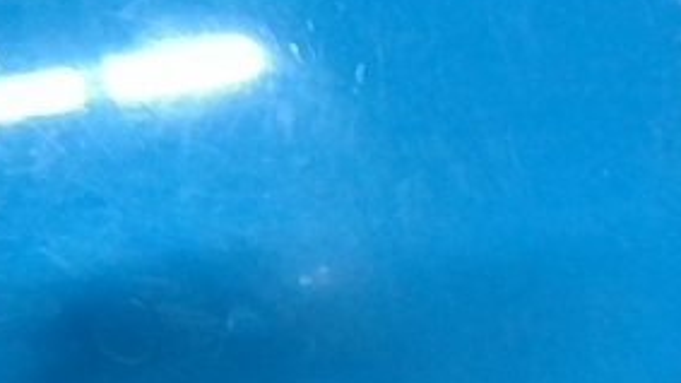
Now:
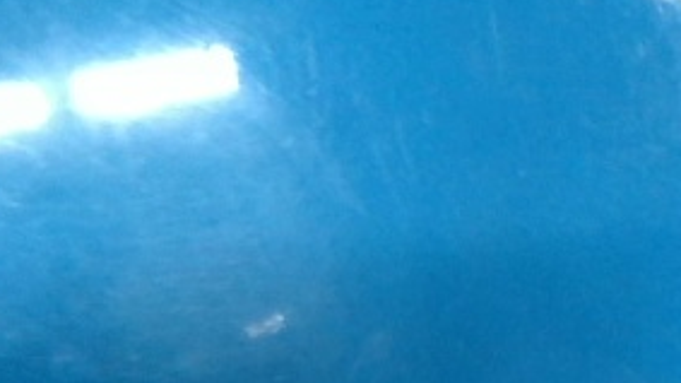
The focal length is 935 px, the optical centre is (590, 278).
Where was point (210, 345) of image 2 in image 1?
[347, 306]
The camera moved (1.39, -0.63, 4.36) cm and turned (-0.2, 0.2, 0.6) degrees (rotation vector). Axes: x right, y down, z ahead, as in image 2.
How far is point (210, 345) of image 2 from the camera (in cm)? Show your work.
Same point in image 1: (347, 306)
Lens distortion: small
Corrected for the turn = (347, 306) rotated by (0.2, -0.2, -0.6) degrees = (344, 305)
Disparity in x = 344 − 210 = 134 px
Pixels from centre = 344 − 590 = -246 px
Depth = (focal length × move right − pixels from centre × move ahead) / disparity = (935 × 1.39 − (-246) × 4.36) / 134 = (1299.65 − (-1072.56)) / 134 = 2372.21 / 134 = 17.7 cm
